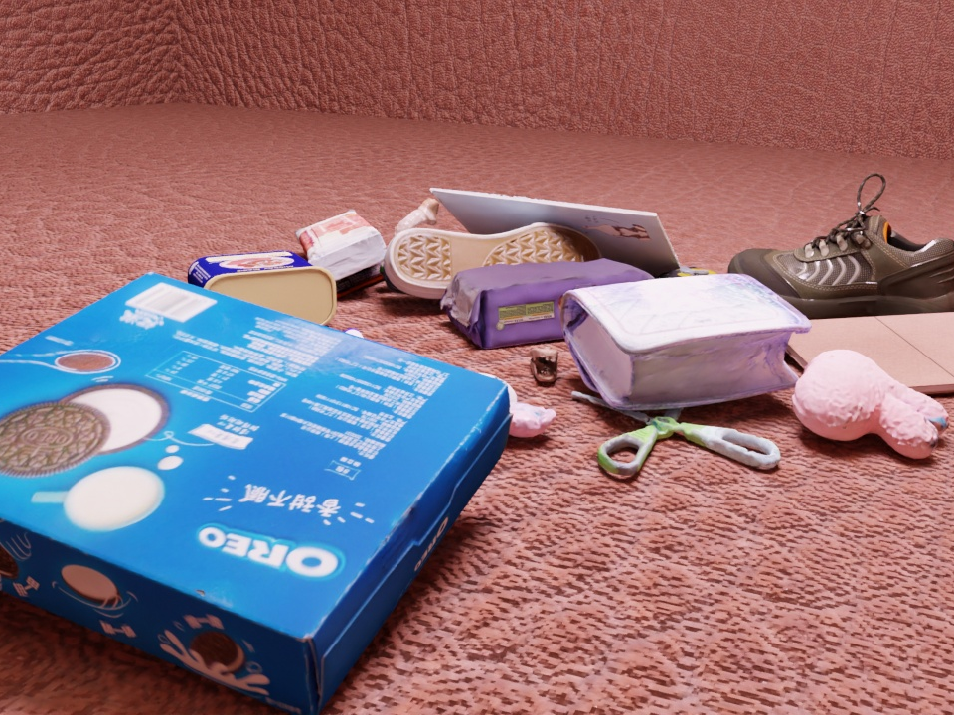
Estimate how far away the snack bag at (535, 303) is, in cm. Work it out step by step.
Edges: (441, 304), (653, 277)
Actual size across the view ≈ 20.0 cm
Apparent size = √((653 − 441)² + (304 − 277)²) = 214 px
Focal length ≈ 910 px
Depth = focal length × actual size ÷ apparent size = 910 × 20.0 ÷ 214 = 85.0 cm
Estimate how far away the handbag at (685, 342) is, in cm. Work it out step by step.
Edges: (565, 341), (810, 322)
Actual size across the view ≈ 18.7 cm
Apparent size = √((810 − 565)² + (341 − 322)²) = 246 px
Depth = focal length × actual size ÷ apparent size = 910 × 18.7 ÷ 246 = 69.2 cm
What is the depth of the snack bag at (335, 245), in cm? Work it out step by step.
Edges: (307, 260), (379, 231)
Actual size across the view ≈ 8.4 cm
Apparent size = √((379 − 307)² + (260 − 231)²) = 78 px
Depth = focal length × actual size ÷ apparent size = 910 × 8.4 ÷ 78 = 98.0 cm
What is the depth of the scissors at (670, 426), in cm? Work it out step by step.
Edges: (571, 392), (780, 458)
Actual size across the view ≈ 15.2 cm
Apparent size = √((780 − 571)² + (458 − 392)²) = 219 px
Depth = focal length × actual size ÷ apparent size = 910 × 15.2 ÷ 219 = 63.2 cm
